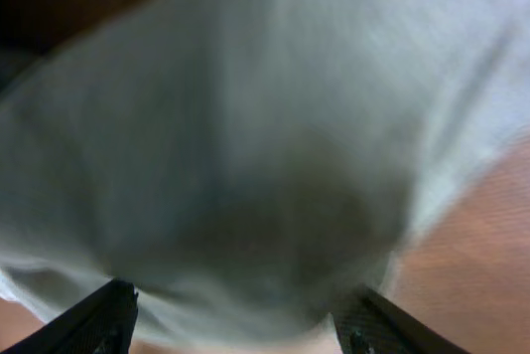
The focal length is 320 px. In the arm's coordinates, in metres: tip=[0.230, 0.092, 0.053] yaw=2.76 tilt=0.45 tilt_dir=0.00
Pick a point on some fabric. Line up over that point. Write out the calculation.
Fabric: at (212, 160)
Spot straight below the gripper: (286, 196)
Gap right in the picture ~ -0.032 m
Gap up in the picture ~ 0.012 m
Picture right, in the arm's axes = (cos(yaw), sin(yaw)) = (cos(2.76), sin(2.76)) = (-0.928, 0.372)
Picture up, in the arm's axes = (-sin(yaw), cos(yaw)) = (-0.372, -0.928)
Move = gap right * picture right + gap up * picture up = -0.032 * (-0.928, 0.372) + 0.012 * (-0.372, -0.928) = (0.025, -0.023) m
New position = tip + move = (0.230, 0.092) + (0.025, -0.023) = (0.255, 0.069) m
Distance to move = sqrt(0.025**2 + (-0.023)**2) = 0.034 m
Already lined up (within 0.02 m)? 0.034 >= 0.02, so no
